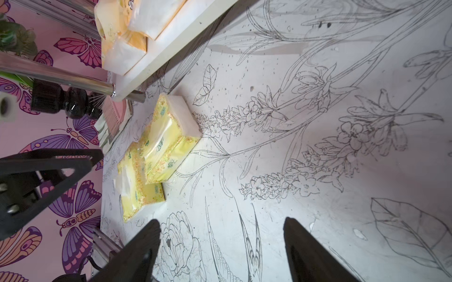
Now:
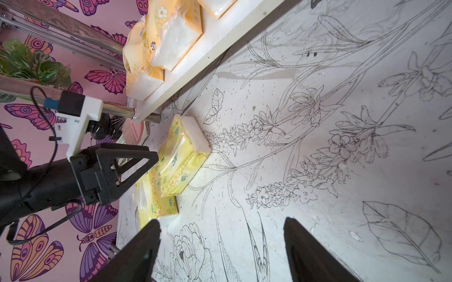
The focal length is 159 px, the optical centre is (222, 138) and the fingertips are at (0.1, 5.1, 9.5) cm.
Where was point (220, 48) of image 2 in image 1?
[215, 10]
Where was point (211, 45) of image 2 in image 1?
[203, 7]
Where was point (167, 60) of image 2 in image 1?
[149, 25]
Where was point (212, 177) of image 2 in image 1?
[202, 164]
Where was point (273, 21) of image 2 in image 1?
out of view
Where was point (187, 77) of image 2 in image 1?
[174, 47]
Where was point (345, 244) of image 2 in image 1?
[347, 241]
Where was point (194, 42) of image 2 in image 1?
[183, 2]
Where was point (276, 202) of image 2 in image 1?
[273, 194]
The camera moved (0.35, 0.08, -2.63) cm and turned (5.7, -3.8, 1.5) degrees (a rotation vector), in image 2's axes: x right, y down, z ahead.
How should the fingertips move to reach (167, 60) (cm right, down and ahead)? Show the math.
Same point in image 1: (149, 25)
Lens distortion: small
Without the rotation = (149, 25) rotated by (-5.7, 3.8, -1.5) degrees = (163, 51)
Disparity in y = 51 - 60 = -9 px, too small to triangulate
Estimated depth ≈ 25.6 cm
Right of the camera ≈ -8.9 cm
Down from the camera ≈ -11.7 cm
From the fingertips = (right, down, depth) - fingertips = (-8.9, -11.7, 25.6) - (0.1, 5.1, 9.5) = (-9.0, -16.8, 16.1) cm
If I closed now, would that point be between the fingertips? no
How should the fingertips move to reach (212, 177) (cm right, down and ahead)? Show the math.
Same point in image 1: (202, 164)
Lens distortion: small
Without the rotation = (202, 164) rotated by (-5.7, 3.8, -1.5) degrees = (213, 181)
Disparity in y = 181 - 177 = 4 px, too small to triangulate
Estimated depth ≈ 27.0 cm
Right of the camera ≈ -1.6 cm
Down from the camera ≈ 6.2 cm
From the fingertips = (right, down, depth) - fingertips = (-1.6, 6.2, 27.0) - (0.1, 5.1, 9.5) = (-1.7, 1.1, 17.5) cm
If I closed now, would that point be between the fingertips? no
